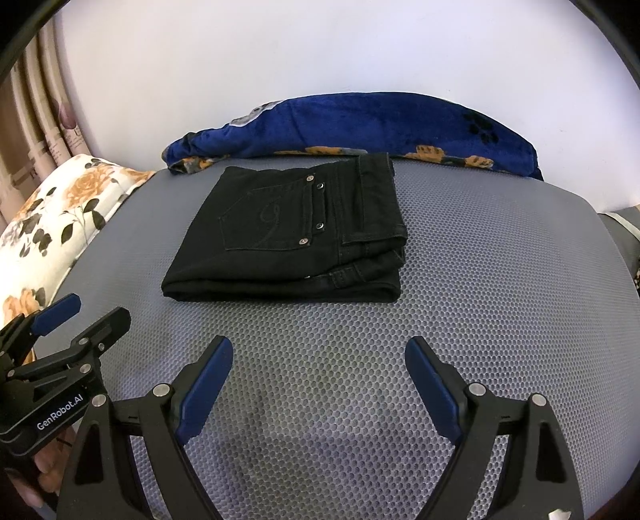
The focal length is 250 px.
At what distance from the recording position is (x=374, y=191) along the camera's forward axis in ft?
0.802

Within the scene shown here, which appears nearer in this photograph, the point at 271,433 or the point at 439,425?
the point at 439,425

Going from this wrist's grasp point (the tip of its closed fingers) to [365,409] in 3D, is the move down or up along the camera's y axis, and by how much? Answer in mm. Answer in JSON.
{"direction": "down", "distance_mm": 70}

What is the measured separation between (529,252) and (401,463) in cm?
28.7

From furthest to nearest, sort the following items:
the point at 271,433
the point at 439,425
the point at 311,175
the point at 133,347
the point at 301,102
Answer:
the point at 301,102 > the point at 311,175 > the point at 133,347 > the point at 271,433 > the point at 439,425

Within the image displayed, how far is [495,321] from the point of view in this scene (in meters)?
0.189

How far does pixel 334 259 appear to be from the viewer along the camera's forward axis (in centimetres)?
21.1

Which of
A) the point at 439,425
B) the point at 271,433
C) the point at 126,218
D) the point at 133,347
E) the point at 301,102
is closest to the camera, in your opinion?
the point at 439,425

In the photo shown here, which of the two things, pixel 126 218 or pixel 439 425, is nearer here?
pixel 439 425

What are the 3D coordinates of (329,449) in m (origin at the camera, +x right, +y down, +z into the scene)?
(0.008, 0.133, 0.149)

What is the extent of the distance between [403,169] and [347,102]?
0.497 feet

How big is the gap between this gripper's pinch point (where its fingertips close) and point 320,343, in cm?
8.2

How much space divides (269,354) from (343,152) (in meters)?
0.354

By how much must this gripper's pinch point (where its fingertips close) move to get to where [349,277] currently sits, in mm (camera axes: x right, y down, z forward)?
(25, -31, 80)

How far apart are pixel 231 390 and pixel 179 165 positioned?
0.523 metres

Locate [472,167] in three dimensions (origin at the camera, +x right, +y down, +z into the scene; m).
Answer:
(0.283, -0.192, 0.360)

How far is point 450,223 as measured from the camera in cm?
27.8

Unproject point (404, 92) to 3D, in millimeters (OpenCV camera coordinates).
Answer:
(154, -322, 337)

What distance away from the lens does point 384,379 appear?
0.179 m

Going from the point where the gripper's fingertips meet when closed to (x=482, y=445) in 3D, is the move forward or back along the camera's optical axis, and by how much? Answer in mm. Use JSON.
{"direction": "back", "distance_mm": 85}

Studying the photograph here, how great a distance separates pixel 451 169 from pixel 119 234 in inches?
25.84

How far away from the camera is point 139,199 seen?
0.468m

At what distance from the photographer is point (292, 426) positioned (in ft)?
0.542

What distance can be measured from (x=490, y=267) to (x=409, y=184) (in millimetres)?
178

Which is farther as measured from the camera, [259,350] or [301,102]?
[301,102]

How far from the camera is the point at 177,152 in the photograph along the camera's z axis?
462mm

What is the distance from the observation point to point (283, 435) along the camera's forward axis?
6.28 inches
